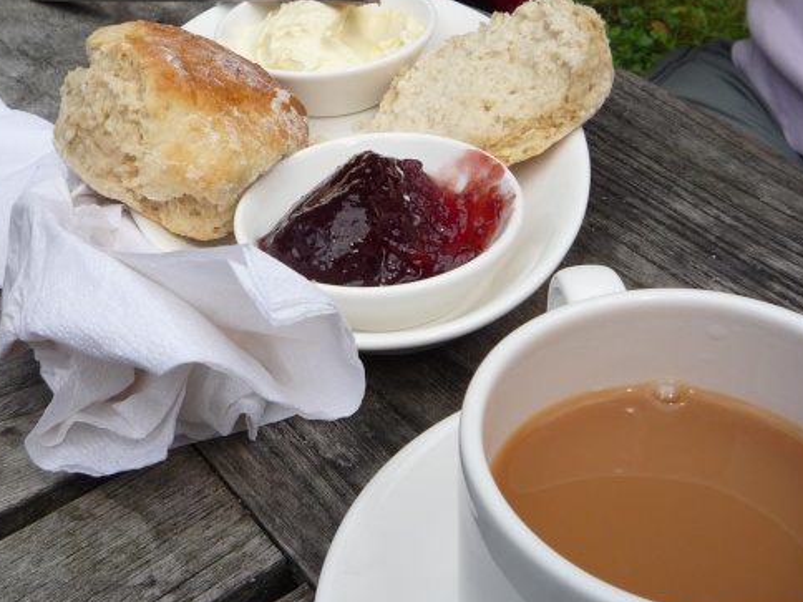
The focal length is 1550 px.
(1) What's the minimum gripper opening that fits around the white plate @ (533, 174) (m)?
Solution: 0.176 m
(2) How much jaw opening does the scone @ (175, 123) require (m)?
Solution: 0.074 m
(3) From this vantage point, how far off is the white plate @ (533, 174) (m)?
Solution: 0.656 m
